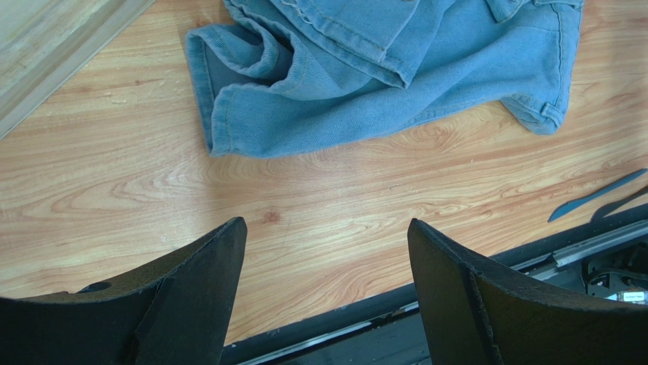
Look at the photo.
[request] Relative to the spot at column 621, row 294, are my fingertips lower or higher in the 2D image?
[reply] Higher.
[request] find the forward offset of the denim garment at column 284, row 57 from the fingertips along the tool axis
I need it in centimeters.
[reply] ~14.5 cm.
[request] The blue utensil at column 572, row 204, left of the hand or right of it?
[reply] Right.
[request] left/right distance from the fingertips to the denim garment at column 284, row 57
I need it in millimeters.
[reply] Left 33 mm.
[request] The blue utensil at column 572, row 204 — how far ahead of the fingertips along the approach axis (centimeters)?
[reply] ~18.4 cm.
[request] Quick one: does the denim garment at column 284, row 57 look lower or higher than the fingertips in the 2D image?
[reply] Higher.
